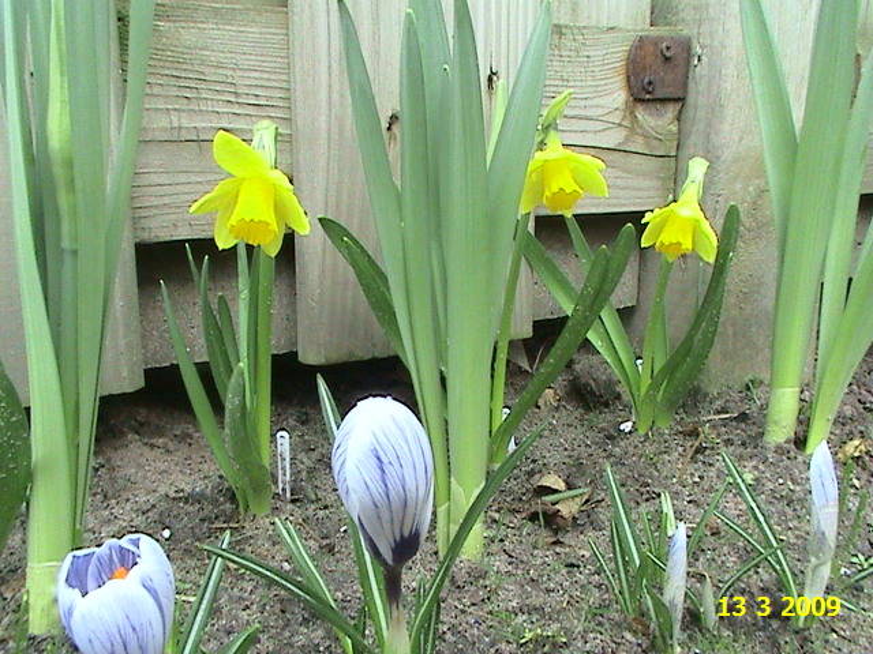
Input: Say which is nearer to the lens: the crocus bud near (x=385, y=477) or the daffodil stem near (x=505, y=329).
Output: the crocus bud
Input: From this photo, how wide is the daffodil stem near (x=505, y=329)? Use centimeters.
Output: 0.5 centimetres
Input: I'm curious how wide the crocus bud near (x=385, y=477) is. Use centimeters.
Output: 2.9 centimetres
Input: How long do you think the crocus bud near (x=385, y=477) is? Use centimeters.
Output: 5.1 centimetres
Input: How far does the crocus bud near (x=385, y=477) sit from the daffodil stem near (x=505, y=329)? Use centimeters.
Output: 22.8 centimetres
